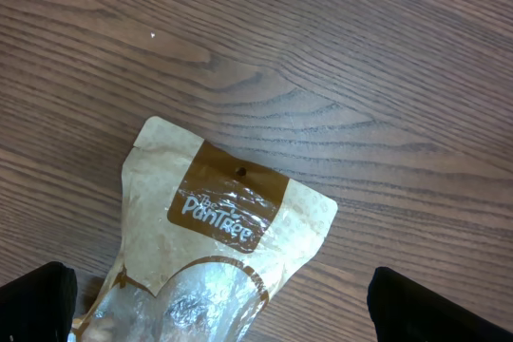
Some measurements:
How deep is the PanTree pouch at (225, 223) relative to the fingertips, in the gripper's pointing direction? approx. 108 millimeters
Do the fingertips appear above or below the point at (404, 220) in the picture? below
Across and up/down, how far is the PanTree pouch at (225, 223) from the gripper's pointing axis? right 4 millimeters, down 56 millimeters
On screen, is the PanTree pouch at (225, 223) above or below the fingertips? above
